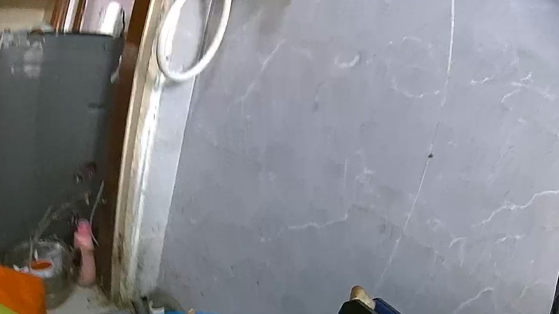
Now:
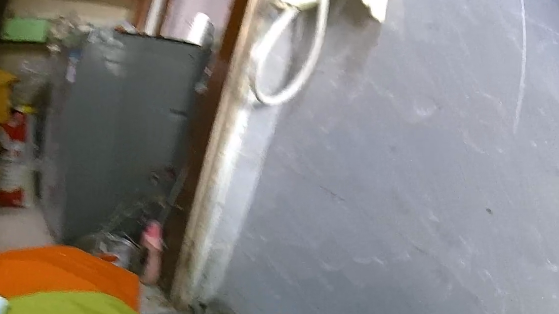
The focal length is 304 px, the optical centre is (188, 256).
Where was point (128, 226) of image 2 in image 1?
[58, 229]
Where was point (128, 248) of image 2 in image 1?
[59, 251]
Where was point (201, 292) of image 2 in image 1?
[139, 285]
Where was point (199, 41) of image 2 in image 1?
[112, 30]
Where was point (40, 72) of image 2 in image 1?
out of view
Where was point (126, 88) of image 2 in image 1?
[39, 89]
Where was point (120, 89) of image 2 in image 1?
[34, 90]
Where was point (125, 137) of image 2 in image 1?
[44, 138]
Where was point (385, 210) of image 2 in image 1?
[315, 171]
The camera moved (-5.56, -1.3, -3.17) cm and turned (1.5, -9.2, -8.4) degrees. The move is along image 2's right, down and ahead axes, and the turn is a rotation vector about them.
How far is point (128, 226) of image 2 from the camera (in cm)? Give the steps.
Same point in image 1: (58, 229)
Lens distortion: too large to triangulate
Depth by eye ~ 110.3 cm
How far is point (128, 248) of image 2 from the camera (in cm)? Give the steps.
Same point in image 1: (59, 251)
Lens distortion: too large to triangulate
Depth by eye ~ 102.3 cm
